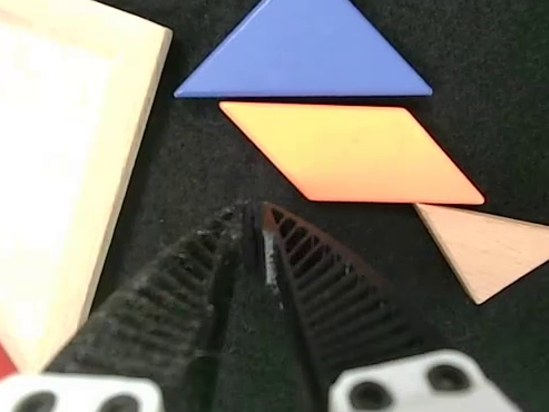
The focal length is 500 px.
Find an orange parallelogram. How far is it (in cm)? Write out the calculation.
Position in the image: (350, 154)
Opposite edges: (349, 202), (353, 106)
Apparent size = sqrt((353 - 349)^2 + (202 - 106)^2) = 96 px
Real size: about 2.6 cm
Depth = focal length * real size / apparent size = 500 * 2.6 / 96 = 13.5 cm
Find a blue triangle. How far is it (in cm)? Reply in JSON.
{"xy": [305, 42], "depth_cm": 13.0}
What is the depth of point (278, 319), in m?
0.15
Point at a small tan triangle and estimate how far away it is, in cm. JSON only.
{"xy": [494, 248], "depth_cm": 14.2}
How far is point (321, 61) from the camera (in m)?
0.13
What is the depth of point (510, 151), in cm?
14.6
